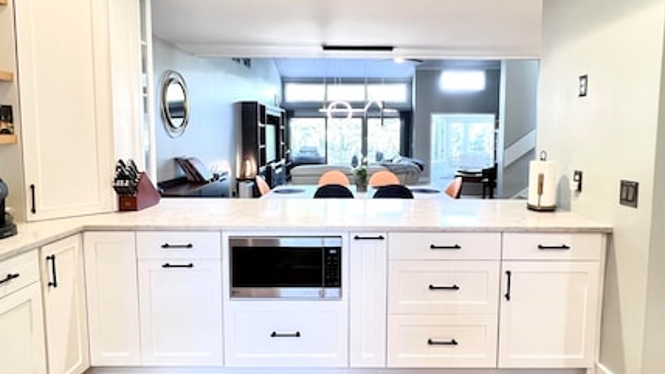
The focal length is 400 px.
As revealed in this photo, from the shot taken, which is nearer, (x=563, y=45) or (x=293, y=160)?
(x=563, y=45)

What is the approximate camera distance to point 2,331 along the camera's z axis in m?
1.74

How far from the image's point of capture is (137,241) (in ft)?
7.14

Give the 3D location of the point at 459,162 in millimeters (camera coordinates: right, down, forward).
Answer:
(3175, -624, 9817)

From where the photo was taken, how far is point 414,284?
2.16 m

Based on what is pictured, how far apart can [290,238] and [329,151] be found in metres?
8.76

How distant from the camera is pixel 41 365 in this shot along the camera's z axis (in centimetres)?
194

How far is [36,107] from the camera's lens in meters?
2.18

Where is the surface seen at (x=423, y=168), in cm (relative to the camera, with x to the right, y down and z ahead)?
(218, -45, 936)

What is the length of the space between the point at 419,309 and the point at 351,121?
342 inches

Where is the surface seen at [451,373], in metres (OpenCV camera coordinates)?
(0.67, 1.03, 2.26)

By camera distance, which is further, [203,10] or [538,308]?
[203,10]

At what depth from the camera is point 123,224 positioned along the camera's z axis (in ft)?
7.12

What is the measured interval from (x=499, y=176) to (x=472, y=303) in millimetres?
5905

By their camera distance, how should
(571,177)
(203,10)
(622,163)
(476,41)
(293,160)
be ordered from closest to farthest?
(622,163)
(571,177)
(203,10)
(476,41)
(293,160)

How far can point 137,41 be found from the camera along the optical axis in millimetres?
2561

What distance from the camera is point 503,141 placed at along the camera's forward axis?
24.1ft

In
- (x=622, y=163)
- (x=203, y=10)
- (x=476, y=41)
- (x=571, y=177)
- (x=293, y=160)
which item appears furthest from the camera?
(x=293, y=160)

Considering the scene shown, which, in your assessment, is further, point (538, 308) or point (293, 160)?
point (293, 160)

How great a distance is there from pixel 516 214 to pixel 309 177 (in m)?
4.11

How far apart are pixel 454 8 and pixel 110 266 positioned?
2.96m

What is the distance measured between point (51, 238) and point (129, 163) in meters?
0.69

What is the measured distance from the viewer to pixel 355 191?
427cm
